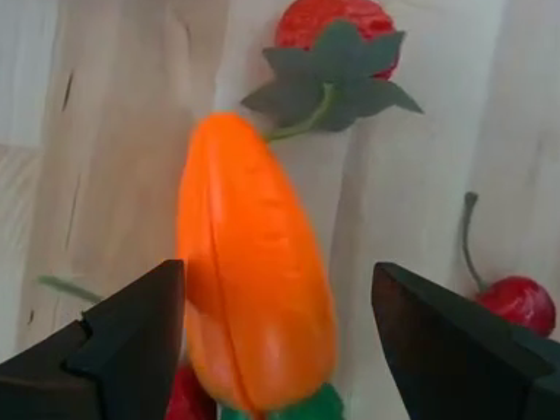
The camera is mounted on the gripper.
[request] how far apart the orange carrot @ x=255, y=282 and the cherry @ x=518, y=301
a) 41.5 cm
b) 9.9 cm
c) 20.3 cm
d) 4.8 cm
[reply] b)
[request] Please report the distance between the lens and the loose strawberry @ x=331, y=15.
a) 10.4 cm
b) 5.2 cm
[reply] a)
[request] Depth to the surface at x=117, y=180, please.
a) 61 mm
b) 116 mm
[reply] b)
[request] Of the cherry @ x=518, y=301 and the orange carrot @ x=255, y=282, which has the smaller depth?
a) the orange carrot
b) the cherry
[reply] a)
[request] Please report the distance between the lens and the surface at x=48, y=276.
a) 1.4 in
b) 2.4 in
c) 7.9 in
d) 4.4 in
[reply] d)
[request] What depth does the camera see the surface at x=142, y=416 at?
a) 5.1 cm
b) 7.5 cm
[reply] b)
